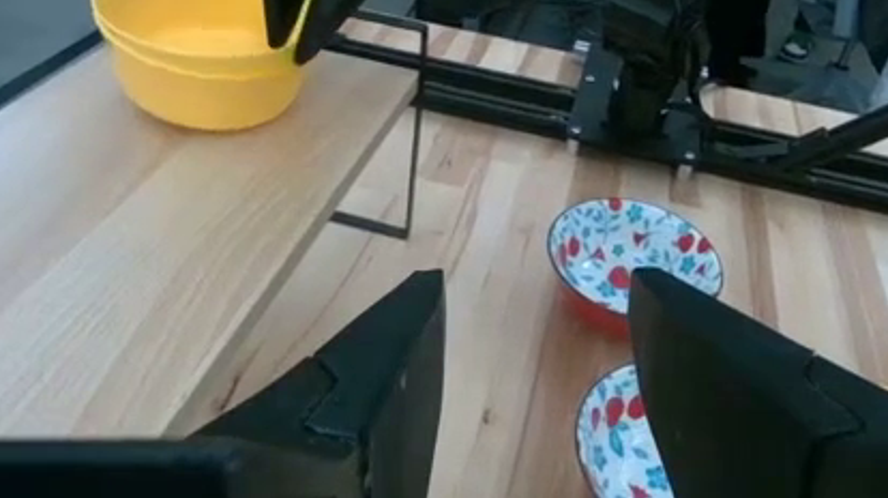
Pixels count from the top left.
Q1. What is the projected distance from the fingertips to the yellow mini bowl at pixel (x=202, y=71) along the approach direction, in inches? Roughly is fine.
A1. 10 in

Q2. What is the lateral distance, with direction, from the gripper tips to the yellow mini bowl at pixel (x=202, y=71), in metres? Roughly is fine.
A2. left 0.15 m

